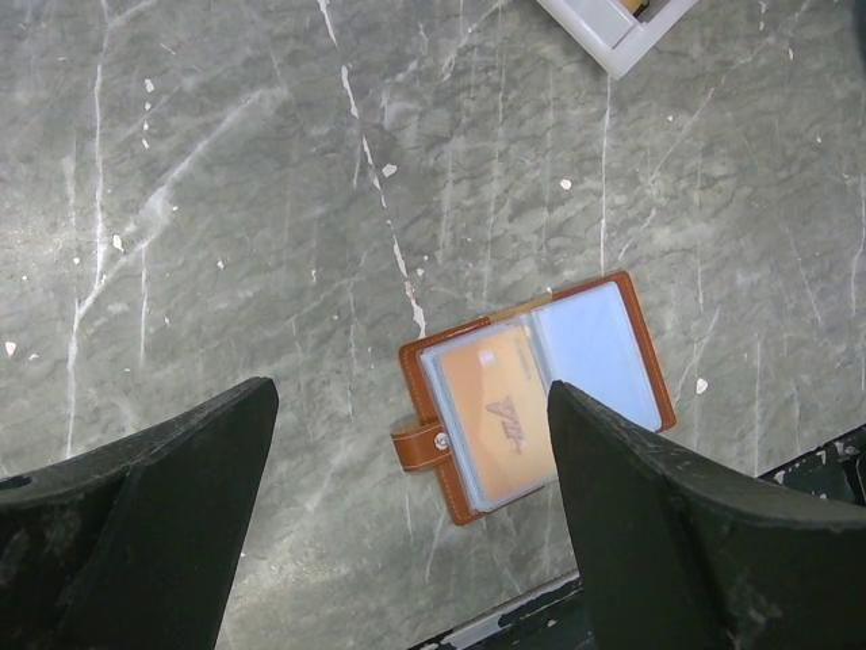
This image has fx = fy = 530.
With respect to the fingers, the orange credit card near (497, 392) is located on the right.
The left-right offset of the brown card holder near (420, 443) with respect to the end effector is 0.8 centimeters to the left.
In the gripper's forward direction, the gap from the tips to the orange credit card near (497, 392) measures 8.2 centimeters.
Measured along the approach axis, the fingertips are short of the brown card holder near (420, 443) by 5.1 centimeters.
